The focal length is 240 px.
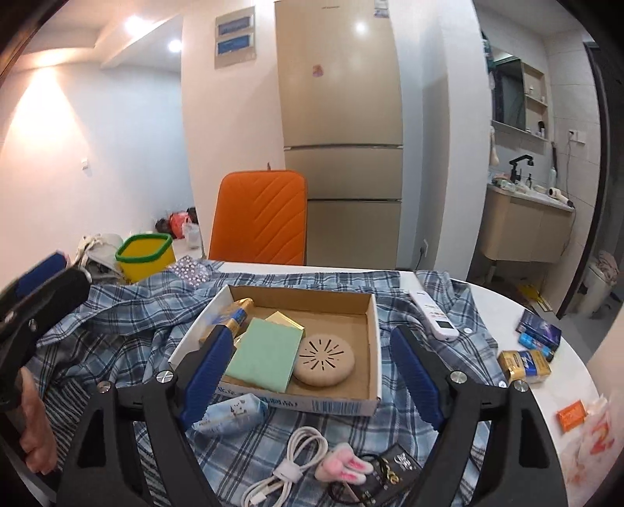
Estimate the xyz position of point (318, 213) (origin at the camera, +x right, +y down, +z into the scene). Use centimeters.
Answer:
(3.0, -23.0, 110.0)

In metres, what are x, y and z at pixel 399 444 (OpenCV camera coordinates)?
(0.084, 0.174, 0.170)

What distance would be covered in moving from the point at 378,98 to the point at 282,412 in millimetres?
1073

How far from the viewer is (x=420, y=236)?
4.846ft

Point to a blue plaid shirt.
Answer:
(129, 312)

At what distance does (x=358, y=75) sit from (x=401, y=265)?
1.366 m

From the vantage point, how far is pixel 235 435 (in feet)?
0.658

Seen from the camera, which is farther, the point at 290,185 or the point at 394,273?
the point at 290,185

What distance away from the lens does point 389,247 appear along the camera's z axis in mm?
1128

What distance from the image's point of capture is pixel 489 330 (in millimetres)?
302

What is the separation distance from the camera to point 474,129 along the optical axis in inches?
32.23

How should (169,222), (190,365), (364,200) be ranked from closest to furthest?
(190,365), (364,200), (169,222)

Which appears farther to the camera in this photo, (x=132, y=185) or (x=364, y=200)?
(x=132, y=185)

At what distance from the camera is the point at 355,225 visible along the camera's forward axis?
3.611 feet

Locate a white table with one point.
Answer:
[572, 373]

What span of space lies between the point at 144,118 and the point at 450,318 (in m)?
3.418

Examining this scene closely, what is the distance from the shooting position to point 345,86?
2.608 ft

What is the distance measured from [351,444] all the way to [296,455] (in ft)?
0.182

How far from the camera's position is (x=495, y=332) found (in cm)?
29.6
